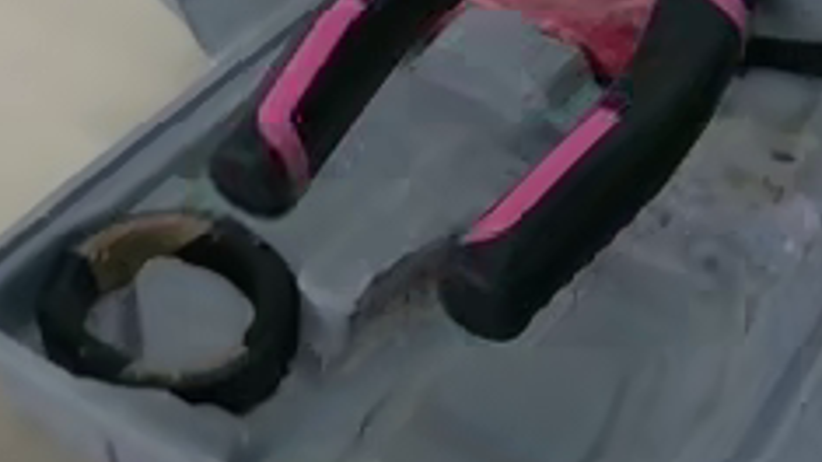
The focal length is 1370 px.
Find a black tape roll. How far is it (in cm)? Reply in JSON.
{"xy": [99, 264], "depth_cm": 24.3}
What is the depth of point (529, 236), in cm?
17.3
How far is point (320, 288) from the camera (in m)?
0.241
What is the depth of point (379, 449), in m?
0.217
